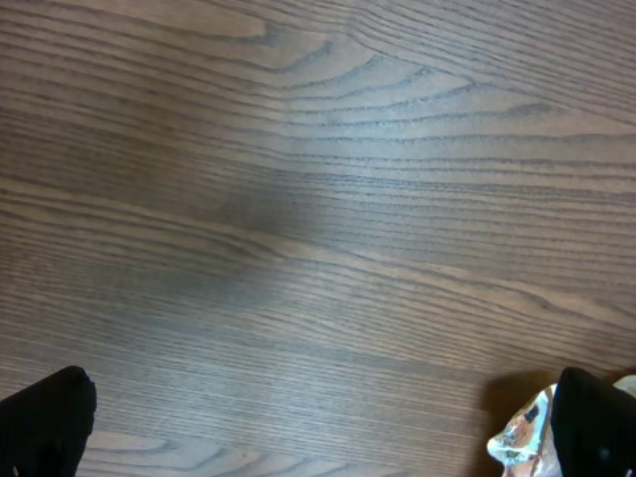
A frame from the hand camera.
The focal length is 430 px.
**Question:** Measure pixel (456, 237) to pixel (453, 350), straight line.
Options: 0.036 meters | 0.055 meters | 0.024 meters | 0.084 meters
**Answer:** 0.084 meters

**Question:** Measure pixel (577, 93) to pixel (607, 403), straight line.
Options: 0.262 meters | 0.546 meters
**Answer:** 0.262 meters

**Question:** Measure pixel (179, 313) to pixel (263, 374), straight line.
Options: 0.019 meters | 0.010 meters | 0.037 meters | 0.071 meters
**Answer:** 0.071 meters

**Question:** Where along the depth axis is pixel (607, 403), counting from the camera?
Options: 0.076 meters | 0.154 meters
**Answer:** 0.076 meters

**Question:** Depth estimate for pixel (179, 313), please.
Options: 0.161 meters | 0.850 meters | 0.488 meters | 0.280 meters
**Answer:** 0.280 meters

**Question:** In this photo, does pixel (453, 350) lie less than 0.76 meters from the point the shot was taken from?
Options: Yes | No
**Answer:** Yes

